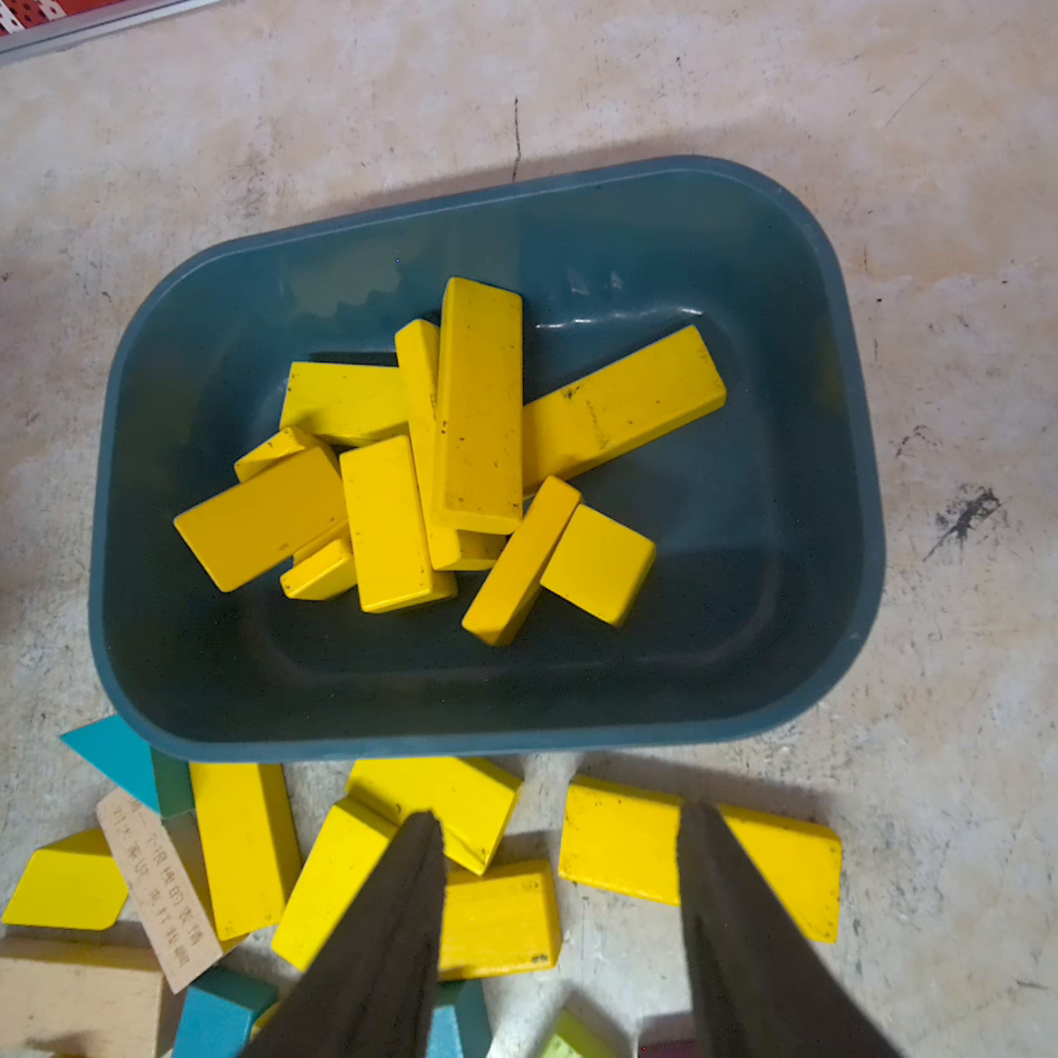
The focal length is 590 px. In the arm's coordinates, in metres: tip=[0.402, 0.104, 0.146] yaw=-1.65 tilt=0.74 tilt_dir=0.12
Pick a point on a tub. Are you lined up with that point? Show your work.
Tub: pixel (616, 724)
Going straight down, the gripper lands at: (617, 761)
Gap right in the picture ≈ 0.005 m
Gap up in the picture ≈ 0.015 m
Picture right, in the arm's axes = (cos(yaw), sin(yaw)) = (cos(-1.65), sin(-1.65)) = (-0.079, -0.997)
Picture up, in the arm's axes = (-sin(yaw), cos(yaw)) = (0.997, -0.079)
Move = gap right × picture right + gap up × picture up = 0.005 × (-0.079, -0.997) + 0.015 × (0.997, -0.079) = (0.015, -0.006) m
Target = tip + move = (0.402, 0.104) + (0.015, -0.006) = (0.417, 0.098) m
Distance to move = √(0.015² + (-0.006)²) = 0.016 m
Lined up (within 0.02 m)? 0.016 < 0.02, so yes
